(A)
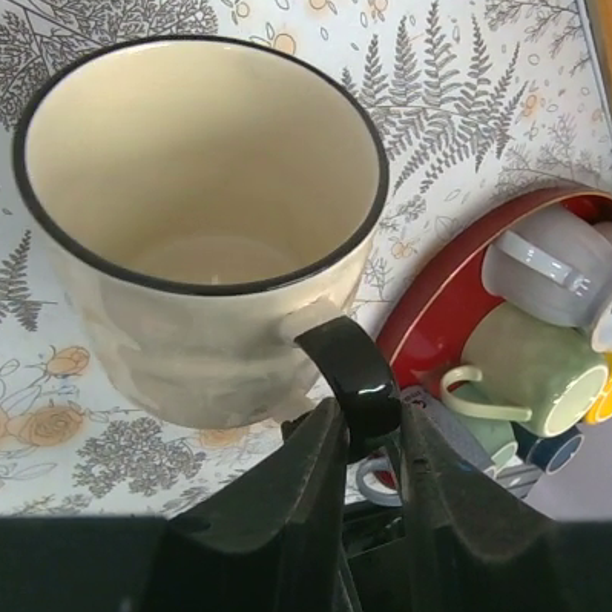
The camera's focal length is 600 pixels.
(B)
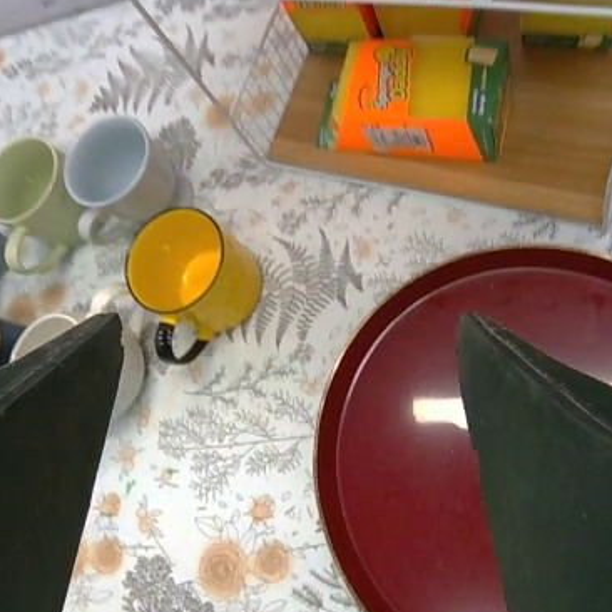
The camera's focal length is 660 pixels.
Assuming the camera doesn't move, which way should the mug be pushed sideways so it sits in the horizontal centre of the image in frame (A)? Right
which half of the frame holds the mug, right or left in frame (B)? Left
